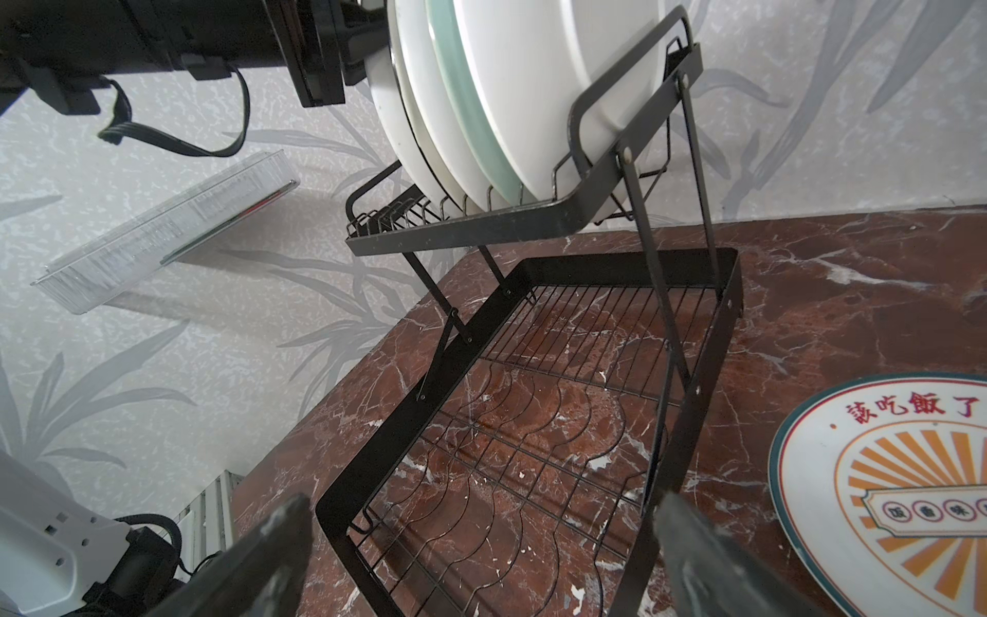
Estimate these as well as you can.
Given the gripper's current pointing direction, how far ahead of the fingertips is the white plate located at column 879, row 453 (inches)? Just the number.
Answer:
4.3
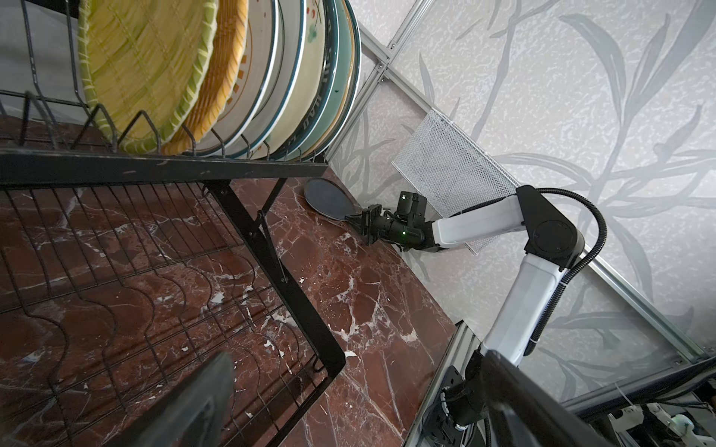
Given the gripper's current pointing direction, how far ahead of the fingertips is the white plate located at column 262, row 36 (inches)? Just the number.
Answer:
7.0
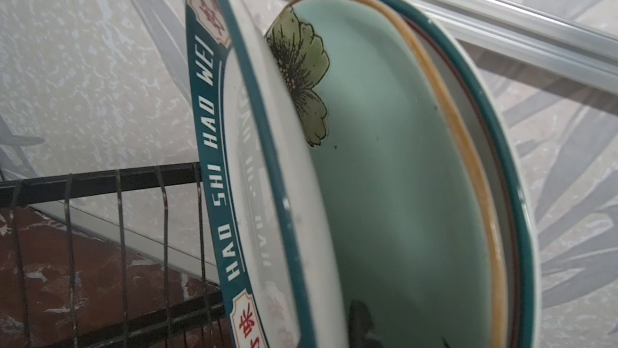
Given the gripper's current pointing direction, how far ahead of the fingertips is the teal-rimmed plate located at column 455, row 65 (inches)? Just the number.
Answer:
1.1
